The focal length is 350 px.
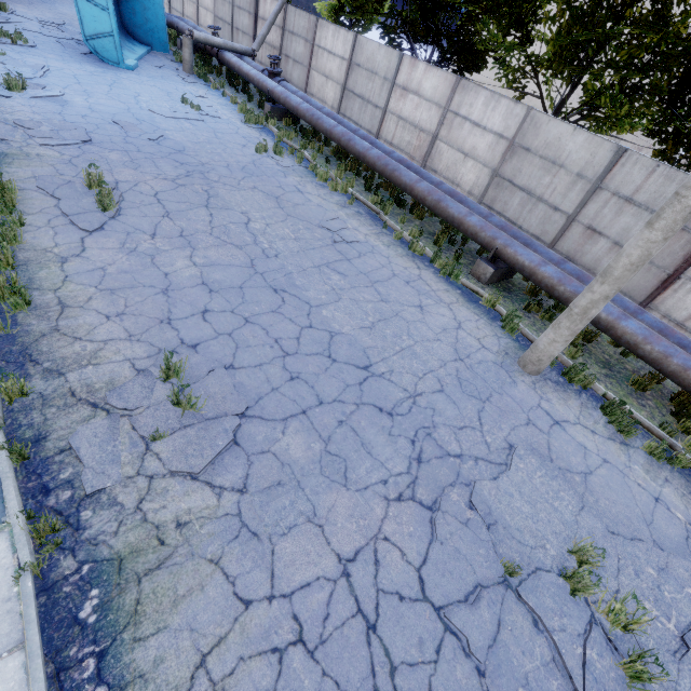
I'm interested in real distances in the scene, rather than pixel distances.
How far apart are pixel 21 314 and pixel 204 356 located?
245 cm

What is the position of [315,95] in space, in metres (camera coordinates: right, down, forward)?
(-1.45, -12.24, 16.92)

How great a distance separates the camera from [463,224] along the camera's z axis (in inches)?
371

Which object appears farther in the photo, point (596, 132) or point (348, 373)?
point (596, 132)

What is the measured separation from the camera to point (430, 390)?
5.89 metres

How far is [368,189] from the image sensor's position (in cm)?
1211

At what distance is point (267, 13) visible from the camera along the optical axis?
18.2 metres

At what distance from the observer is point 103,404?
4121 mm

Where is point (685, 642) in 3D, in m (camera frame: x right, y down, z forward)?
(3.98, 3.49, 4.05)

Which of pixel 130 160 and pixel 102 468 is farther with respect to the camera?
pixel 130 160

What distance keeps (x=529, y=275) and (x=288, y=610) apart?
8372mm

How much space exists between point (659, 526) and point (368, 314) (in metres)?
5.68

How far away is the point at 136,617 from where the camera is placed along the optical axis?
292cm

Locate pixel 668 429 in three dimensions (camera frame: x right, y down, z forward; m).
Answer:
(6.62, 1.71, 7.07)

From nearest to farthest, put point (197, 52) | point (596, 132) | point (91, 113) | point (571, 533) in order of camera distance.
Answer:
point (571, 533)
point (91, 113)
point (596, 132)
point (197, 52)

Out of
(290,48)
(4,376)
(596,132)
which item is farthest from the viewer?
(290,48)

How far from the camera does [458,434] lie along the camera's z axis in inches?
211

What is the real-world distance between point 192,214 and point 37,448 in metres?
5.79

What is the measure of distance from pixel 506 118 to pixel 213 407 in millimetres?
12054

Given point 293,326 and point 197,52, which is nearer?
point 293,326

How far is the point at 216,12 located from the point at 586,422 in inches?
1183

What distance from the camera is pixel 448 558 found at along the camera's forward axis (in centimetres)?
397

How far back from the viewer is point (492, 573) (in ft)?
13.0
